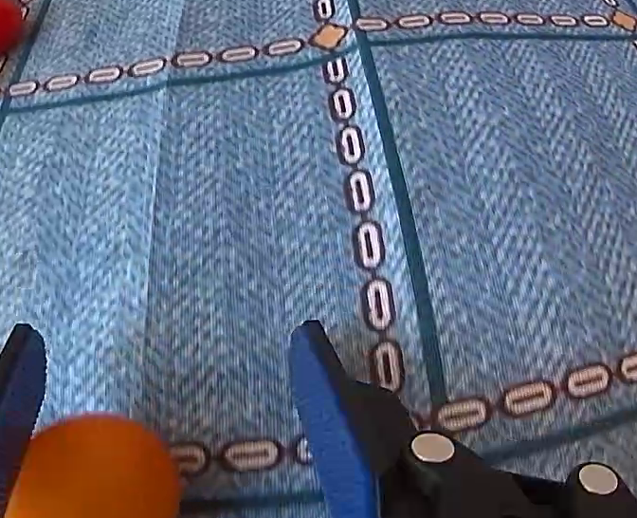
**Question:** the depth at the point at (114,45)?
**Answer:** roughly 19.4 cm

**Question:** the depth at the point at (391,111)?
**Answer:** roughly 17.0 cm

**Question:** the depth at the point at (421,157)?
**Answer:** roughly 16.1 cm

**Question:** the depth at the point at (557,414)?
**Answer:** roughly 12.3 cm

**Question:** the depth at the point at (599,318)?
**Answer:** roughly 13.4 cm

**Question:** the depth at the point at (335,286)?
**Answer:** roughly 14.6 cm

